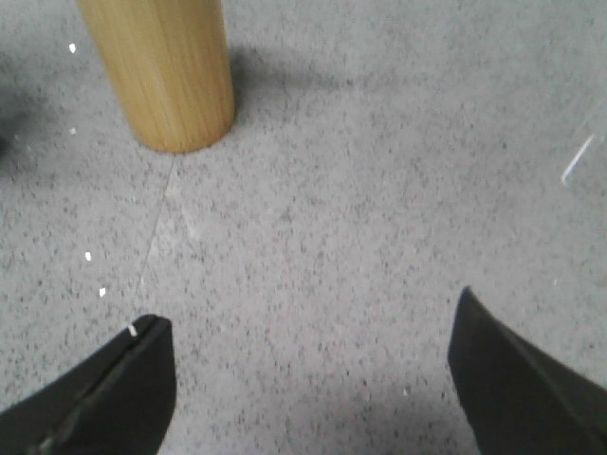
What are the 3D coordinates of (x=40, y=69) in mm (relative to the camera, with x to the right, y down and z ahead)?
(-212, -120, 384)

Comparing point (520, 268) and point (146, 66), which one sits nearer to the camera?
point (146, 66)

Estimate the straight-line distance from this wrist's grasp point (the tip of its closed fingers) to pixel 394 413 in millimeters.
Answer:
156

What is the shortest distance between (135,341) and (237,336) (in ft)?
0.579

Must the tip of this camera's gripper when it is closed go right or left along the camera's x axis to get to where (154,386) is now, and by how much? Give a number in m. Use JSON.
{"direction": "left", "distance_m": 0.035}

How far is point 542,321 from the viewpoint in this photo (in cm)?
27.3

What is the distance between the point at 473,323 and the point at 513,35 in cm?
38.6

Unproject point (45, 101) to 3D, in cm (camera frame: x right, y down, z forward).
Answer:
(-19.8, -8.9, 36.5)

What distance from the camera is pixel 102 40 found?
0.857 feet

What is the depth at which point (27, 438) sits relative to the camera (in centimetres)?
6.6

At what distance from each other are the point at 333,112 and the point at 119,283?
7.77 inches

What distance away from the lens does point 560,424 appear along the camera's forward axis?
7.0 centimetres

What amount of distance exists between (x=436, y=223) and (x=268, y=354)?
13.8 centimetres

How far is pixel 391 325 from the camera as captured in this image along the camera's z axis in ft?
0.892

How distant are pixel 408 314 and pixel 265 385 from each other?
92 mm

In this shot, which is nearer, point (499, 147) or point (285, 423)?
point (285, 423)

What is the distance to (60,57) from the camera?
0.392 m

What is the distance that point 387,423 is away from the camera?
0.245 meters

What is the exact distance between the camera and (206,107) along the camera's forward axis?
0.313 meters

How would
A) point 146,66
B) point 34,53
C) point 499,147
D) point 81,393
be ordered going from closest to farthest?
point 81,393 < point 146,66 < point 499,147 < point 34,53

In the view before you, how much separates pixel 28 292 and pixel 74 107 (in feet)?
0.498

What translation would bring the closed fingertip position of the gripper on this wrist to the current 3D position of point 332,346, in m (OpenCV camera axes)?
(0.015, 0.042, 0.149)

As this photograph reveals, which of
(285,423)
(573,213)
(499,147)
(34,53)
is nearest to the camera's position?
(285,423)

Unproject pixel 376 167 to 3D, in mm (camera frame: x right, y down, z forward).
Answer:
(54, -35, 333)

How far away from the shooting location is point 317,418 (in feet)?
0.806

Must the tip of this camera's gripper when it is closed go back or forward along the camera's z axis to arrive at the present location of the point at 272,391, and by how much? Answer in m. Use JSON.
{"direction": "forward", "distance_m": 0.136}
